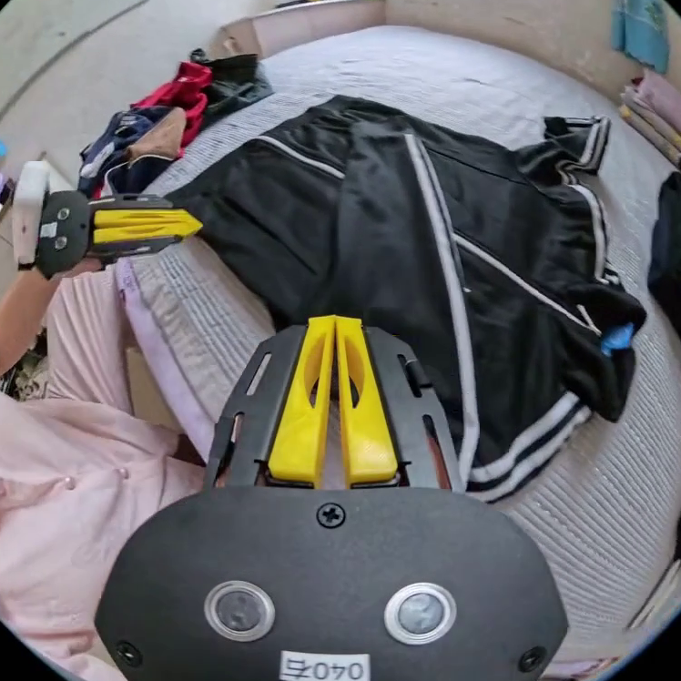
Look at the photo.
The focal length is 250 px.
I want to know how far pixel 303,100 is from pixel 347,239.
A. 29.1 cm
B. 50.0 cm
B
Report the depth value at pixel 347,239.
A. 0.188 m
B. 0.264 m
B
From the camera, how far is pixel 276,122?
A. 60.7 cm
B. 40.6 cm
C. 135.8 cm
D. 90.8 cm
B
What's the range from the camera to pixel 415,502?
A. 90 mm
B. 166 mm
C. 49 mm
C
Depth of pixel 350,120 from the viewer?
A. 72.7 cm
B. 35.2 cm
B
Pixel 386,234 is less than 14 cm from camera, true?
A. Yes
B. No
B
